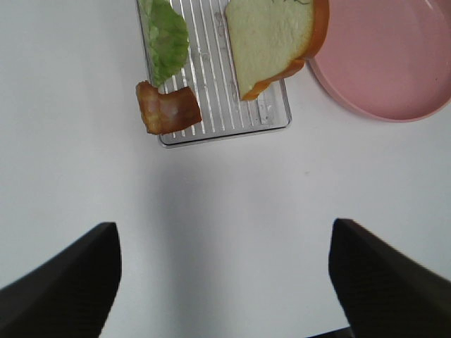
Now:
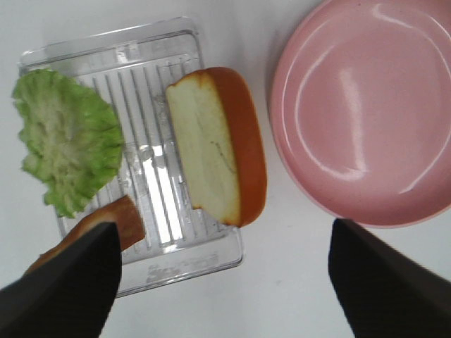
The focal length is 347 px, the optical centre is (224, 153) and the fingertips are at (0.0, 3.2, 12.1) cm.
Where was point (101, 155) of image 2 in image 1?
[172, 50]
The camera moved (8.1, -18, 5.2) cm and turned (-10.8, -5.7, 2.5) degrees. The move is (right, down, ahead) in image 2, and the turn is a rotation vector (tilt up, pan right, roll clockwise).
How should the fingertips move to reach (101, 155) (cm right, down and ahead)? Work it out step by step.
In image 1: (172, 50)
Lens distortion: small
Without the rotation = (172, 50) rotated by (10.8, 5.7, -2.5) degrees = (198, -23)
Parallax in y = -23 − 155 = -178 px
Pixels from centre = -23 − 153 = -176 px
Depth = (focal length × move down − pixels from centre × move ahead) / parallax = (347 × (-18) − (-176) × 5.2) / (-178) = (-6246 − (-915.2)) / (-178) = -5330.8 / (-178) = 29.9 cm
Right of the camera = (x − centre x) × depth / focal length = (101 − 224) × 29.9 / 347 = -10.6 cm
Down from the camera = (y − centre y) × depth / focal length = (155 − 153) × 29.9 / 347 = 0.2 cm
Offset = (right, down, depth) − fingertips = (-10.6, 0.2, 29.9) − (0.0, 3.2, 12.1) = (-10.6, -3.0, 17.8) cm
Would the fingertips close on that exact spot? no
